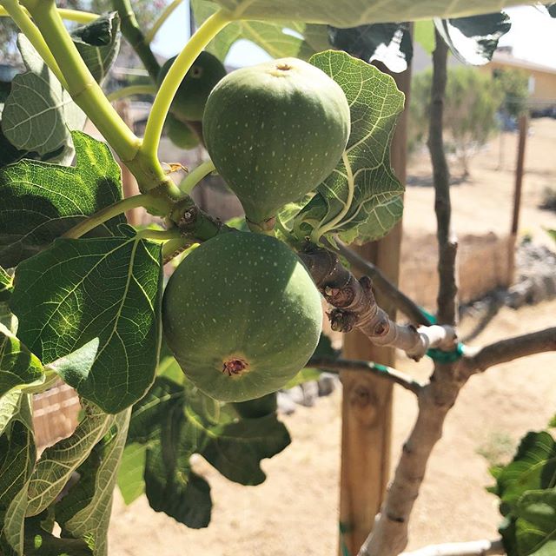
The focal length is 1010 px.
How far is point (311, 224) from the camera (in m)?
1.250
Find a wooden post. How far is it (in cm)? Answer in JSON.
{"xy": [367, 387], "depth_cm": 181.9}
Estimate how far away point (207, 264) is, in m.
1.071
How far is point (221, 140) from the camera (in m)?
1.101
